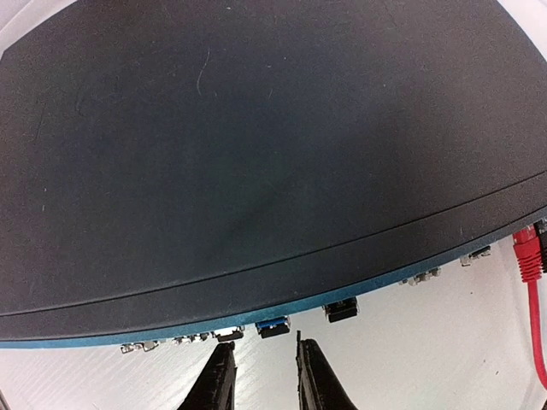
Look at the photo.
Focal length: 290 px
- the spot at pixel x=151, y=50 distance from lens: 0.150 metres
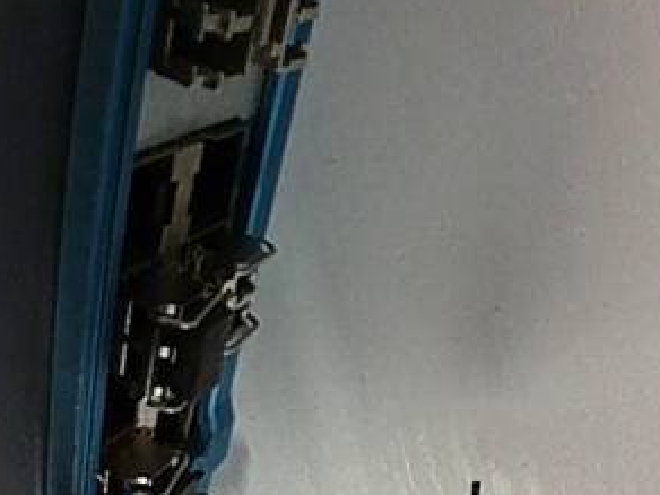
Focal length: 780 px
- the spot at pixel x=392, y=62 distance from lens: 0.100 metres
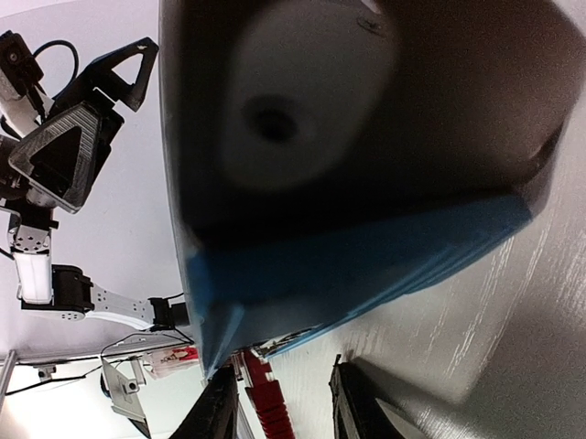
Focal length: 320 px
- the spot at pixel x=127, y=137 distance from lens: 0.712 metres
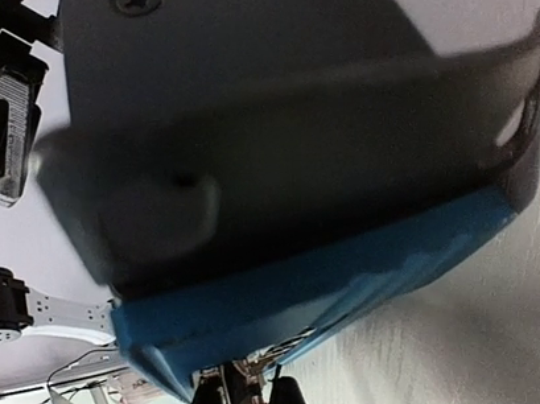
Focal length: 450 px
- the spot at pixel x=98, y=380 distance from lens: 0.991 metres
